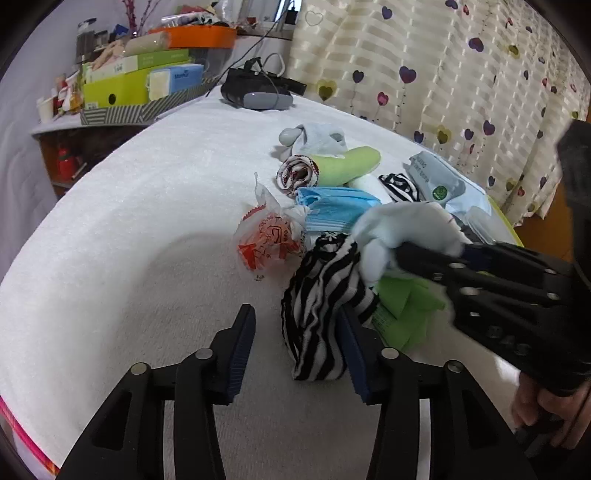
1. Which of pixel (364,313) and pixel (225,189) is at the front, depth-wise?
pixel (364,313)
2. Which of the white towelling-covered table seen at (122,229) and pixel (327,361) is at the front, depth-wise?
pixel (327,361)
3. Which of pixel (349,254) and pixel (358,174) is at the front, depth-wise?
pixel (349,254)
